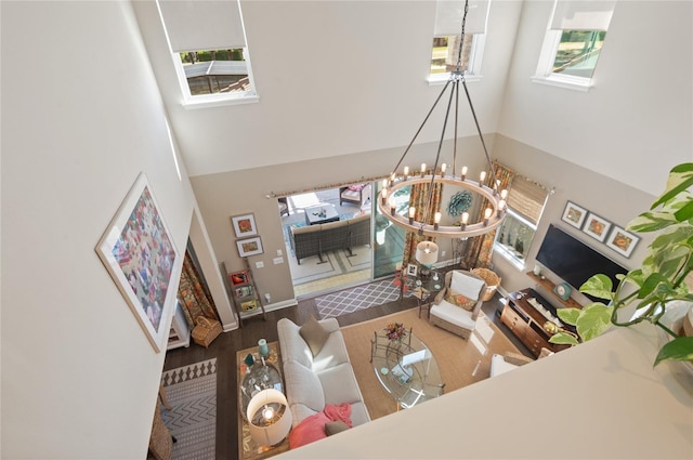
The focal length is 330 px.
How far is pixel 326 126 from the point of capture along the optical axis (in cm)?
472

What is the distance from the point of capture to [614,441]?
24.7 inches

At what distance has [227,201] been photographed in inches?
191

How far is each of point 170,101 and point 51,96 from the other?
253 centimetres

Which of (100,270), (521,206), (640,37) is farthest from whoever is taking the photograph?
(521,206)

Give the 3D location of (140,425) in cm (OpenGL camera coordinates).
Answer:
(-127, -121, -206)

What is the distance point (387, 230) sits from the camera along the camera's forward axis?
6453mm

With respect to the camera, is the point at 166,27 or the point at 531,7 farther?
the point at 531,7

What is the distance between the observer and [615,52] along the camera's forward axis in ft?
12.2

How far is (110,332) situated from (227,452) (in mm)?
3144

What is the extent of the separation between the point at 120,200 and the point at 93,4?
146 centimetres

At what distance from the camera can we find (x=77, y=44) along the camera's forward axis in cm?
204

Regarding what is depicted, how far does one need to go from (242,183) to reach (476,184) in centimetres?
319

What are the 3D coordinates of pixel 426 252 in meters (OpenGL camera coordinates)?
(1.02, -0.29, -4.29)

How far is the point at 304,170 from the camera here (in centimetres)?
495

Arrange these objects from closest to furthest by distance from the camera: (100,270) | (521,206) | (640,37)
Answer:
(100,270), (640,37), (521,206)

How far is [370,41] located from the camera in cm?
432

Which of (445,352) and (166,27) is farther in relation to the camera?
(445,352)

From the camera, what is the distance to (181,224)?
146 inches

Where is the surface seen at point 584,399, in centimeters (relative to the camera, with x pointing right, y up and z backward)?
(49, -35, -69)

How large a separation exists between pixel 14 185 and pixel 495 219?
2926 mm

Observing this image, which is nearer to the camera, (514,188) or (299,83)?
(299,83)

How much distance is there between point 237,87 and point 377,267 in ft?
13.2
